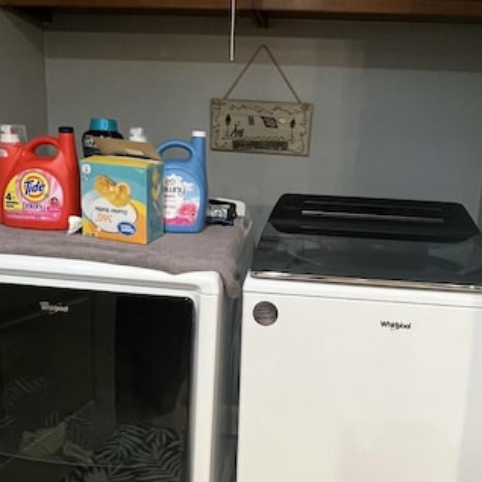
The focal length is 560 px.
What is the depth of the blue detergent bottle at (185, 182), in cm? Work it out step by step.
Endpoints: (192, 132), (194, 233)
Physical size ≈ 25.1 cm
Size in the image = √((194 − 192)² + (233 − 132)²) = 101 px
Distance from the camera = focal length × physical size / size in the image = 560 × 25.1 / 101 = 139.2 cm
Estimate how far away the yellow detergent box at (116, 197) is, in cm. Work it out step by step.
Endpoints: (121, 139), (121, 242)
Physical size ≈ 23.6 cm
Size in the image = 242 − 139 = 103 px
Distance from the camera = focal length × physical size / size in the image = 560 × 23.6 / 103 = 128.3 cm
